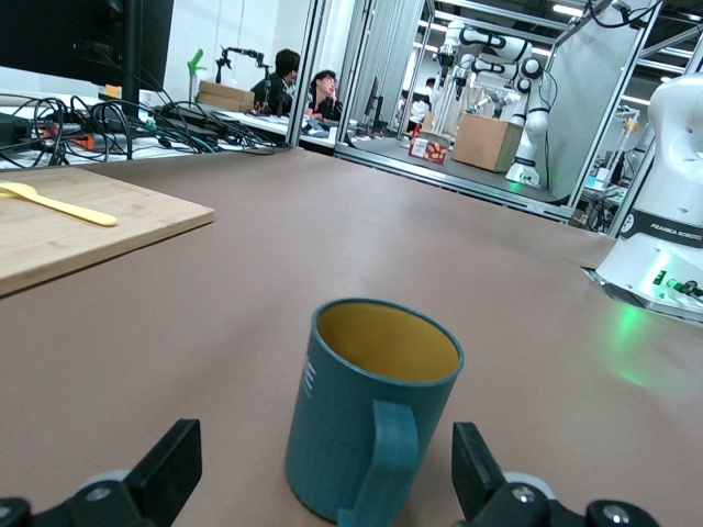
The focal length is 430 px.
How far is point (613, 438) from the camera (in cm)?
34.2
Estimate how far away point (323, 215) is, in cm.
78.4
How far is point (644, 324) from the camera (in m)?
0.633
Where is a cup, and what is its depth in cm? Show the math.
Location: (337, 474)
Edge pixels: (300, 385), (430, 441)
Size in the image = sqrt((430 - 300)^2 + (441 - 385)^2) = 142 px
Real size ≈ 7.1 cm
Depth = focal length * real size / size in the image = 430 * 7.1 / 142 = 21.5 cm
